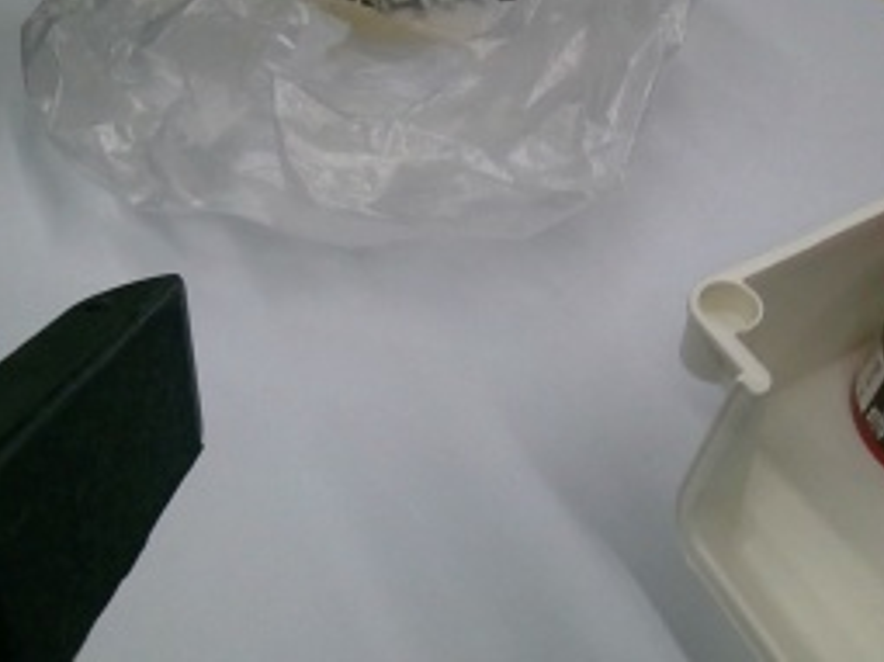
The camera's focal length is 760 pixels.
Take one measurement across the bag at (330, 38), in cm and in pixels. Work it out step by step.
True size ≈ 30.2 cm
Endpoints: (22, 38), (681, 38)
Size in the image = 681 − 22 = 659 px
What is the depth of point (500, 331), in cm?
29.6
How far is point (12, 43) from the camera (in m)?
0.449
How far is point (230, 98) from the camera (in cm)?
30.8
